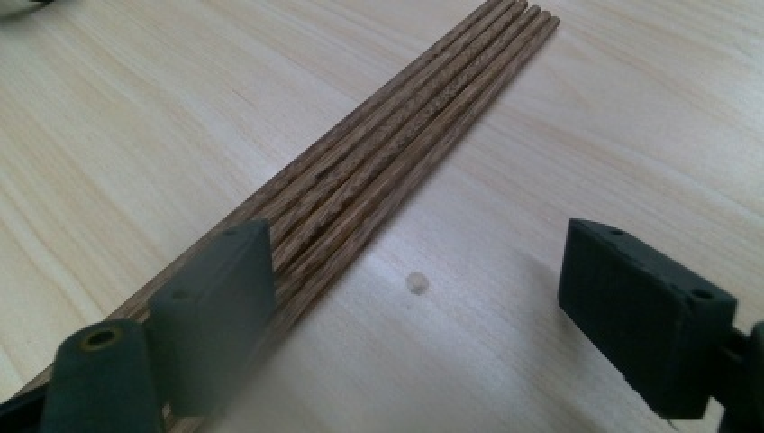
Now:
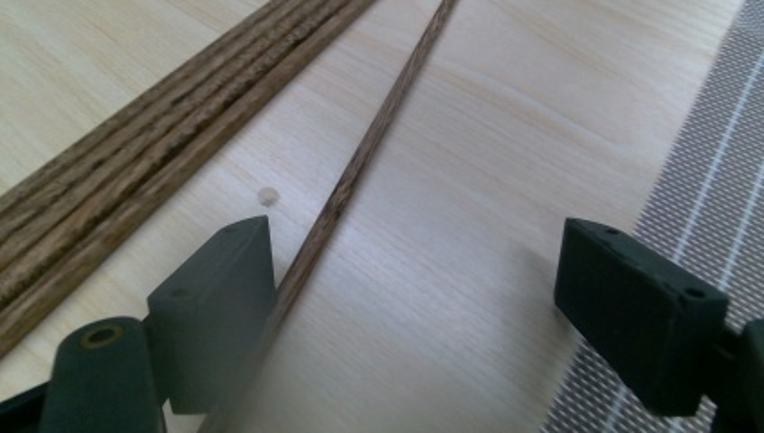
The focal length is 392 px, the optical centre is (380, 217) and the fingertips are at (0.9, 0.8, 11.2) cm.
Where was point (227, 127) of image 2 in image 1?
[370, 202]
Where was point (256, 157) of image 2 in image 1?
[403, 239]
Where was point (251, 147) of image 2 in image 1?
[401, 230]
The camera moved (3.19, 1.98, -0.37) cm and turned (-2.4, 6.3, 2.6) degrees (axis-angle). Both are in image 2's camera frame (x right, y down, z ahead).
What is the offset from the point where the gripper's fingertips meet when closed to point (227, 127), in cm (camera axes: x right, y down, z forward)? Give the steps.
Same point in image 1: (370, 202)
Lens distortion: small
Corrected for the turn = (370, 202) rotated by (2.4, -6.3, -2.6) degrees = (325, 187)
Shift in x = 325 − 227 = 98 px
Pixels from centre = 325 − 380 = -55 px
Depth = (focal length × move right − pixels from centre × move ahead) ÷ shift = (392 × 3.19 − (-55) × (-0.37)) ÷ 98 = (1250.48 − 20.35) ÷ 98 = 1230.13 ÷ 98 = 12.6 cm
Right of the camera = (x − centre x) × depth ÷ focal length = (227 − 380) × 12.6 ÷ 392 = -4.9 cm
Down from the camera = (y − centre y) × depth ÷ focal length = (127 − 217) × 12.6 ÷ 392 = -2.9 cm
From the fingertips = (right, down, depth) − fingertips = (-4.9, -2.9, 12.6) − (0.9, 0.8, 11.2) = (-5.8, -3.7, 1.4) cm
Between the fingers? no
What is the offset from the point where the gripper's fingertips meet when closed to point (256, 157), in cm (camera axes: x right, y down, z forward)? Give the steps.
Same point in image 1: (403, 239)
Lens distortion: small
Corrected for the turn = (403, 239) rotated by (2.4, -6.3, -2.6) degrees = (360, 222)
Shift in x = 360 − 256 = 104 px
Pixels from centre = 360 − 380 = -20 px
Depth = (focal length × move right − pixels from centre × move ahead) ÷ shift = (392 × 3.19 − (-20) × (-0.37)) ÷ 104 = (1250.48 − 7.4) ÷ 104 = 1243.08 ÷ 104 = 12.0 cm
Right of the camera = (x − centre x) × depth ÷ focal length = (256 − 380) × 12.0 ÷ 392 = -3.8 cm
Down from the camera = (y − centre y) × depth ÷ focal length = (157 − 217) × 12.0 ÷ 392 = -1.8 cm
From the fingertips = (right, down, depth) − fingertips = (-3.8, -1.8, 12.0) − (0.9, 0.8, 11.2) = (-4.7, -2.6, 0.8) cm
Between the fingers? no
